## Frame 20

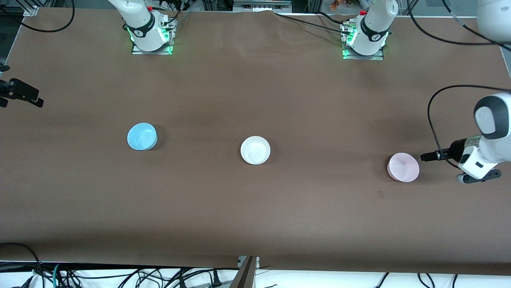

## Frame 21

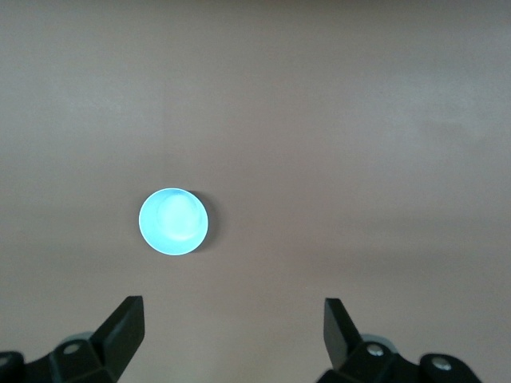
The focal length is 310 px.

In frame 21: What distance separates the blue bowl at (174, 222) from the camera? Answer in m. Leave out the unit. 0.576
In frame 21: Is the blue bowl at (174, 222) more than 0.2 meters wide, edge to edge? No
